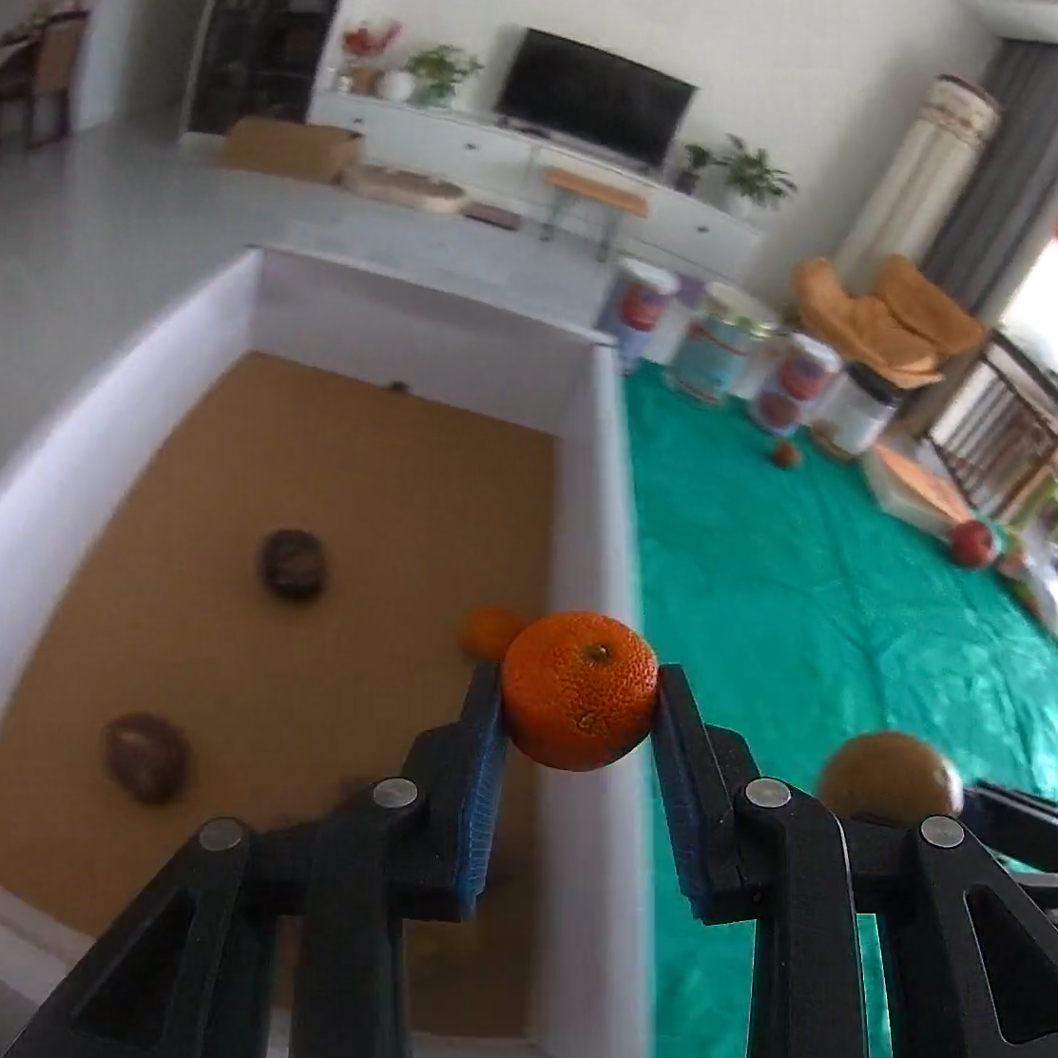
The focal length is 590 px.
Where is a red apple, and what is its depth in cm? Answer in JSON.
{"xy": [971, 542], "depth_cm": 63.3}
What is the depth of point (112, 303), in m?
1.23
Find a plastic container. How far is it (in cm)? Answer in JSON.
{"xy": [717, 349], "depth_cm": 60.9}
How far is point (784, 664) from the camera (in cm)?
42.4
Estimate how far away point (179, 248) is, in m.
1.50
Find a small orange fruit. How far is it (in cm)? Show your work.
Location: (580, 675)
Opposite edges: (579, 612), (579, 770)
Span in the image = 770 - 612 = 158 px
True span ≈ 3.1 cm
Distance from the camera = focal length · true span / span in the image = 590 · 3.1 / 158 = 11.6 cm
